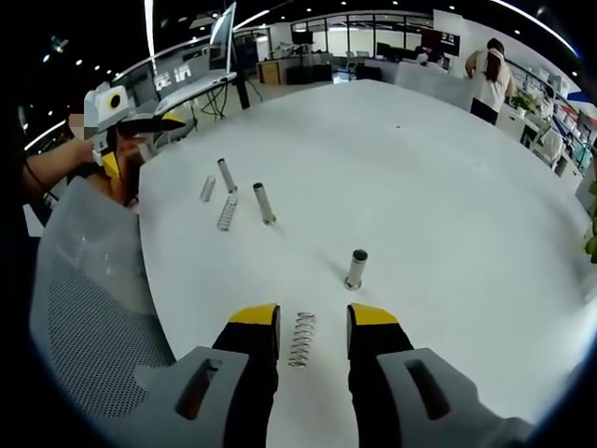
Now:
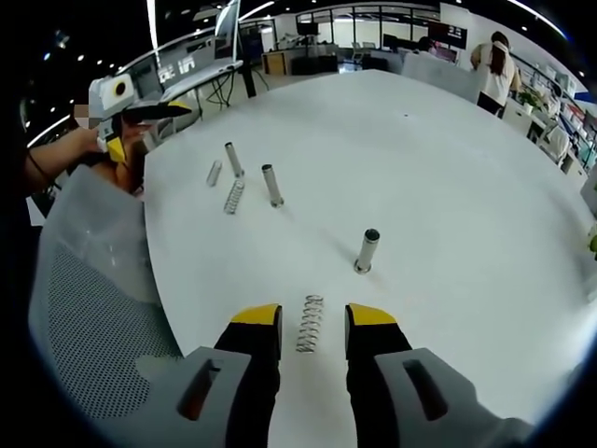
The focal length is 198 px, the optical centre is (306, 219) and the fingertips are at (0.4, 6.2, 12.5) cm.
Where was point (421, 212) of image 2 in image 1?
[412, 226]
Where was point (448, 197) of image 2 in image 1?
[440, 209]
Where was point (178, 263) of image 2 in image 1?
[173, 276]
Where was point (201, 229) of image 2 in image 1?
[195, 244]
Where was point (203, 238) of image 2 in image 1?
[197, 253]
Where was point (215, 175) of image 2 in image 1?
[208, 190]
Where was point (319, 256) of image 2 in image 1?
[310, 273]
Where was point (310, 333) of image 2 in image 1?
[302, 348]
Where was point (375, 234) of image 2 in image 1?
[363, 254]
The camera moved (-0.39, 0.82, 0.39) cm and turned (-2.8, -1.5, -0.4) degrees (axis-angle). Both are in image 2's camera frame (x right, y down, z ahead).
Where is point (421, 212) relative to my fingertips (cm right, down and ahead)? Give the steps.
Same point in image 1: (412, 226)
Lens distortion: too large to triangulate
Depth: about 21.7 cm
Right of the camera: about 14.3 cm
Down from the camera: about -0.9 cm
Offset = (right, down, depth) - fingertips = (14.3, -0.9, 21.7) - (0.4, 6.2, 12.5) = (13.9, -7.1, 9.2) cm
Between the fingers? no
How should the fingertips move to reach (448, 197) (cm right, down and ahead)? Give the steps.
Same point in image 1: (440, 209)
Lens distortion: too large to triangulate
Depth: about 22.6 cm
Right of the camera: about 20.0 cm
Down from the camera: about -3.2 cm
Offset = (right, down, depth) - fingertips = (20.0, -3.2, 22.6) - (0.4, 6.2, 12.5) = (19.6, -9.4, 10.1) cm
Between the fingers? no
